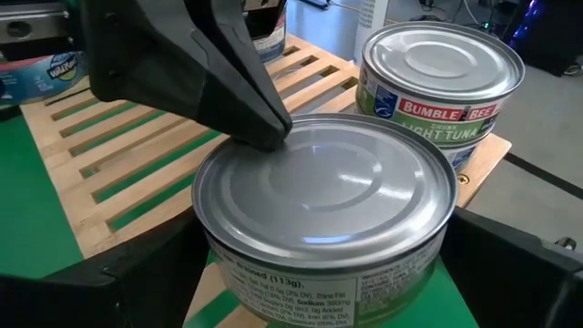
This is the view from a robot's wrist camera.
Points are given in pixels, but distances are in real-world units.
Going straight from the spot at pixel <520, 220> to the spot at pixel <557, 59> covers 141.9 centimeters.
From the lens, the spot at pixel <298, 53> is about 29.6 centimeters away.
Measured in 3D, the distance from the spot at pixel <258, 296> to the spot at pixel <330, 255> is 2.5 centimeters.
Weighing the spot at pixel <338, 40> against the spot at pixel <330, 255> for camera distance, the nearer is the spot at pixel <330, 255>.
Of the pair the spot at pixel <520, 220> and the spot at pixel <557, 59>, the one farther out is the spot at pixel <557, 59>.
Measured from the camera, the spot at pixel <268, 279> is 7.7 centimeters away.
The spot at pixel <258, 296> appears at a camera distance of 8.3 centimeters.
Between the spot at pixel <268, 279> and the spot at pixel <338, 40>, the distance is 227.0 centimeters.
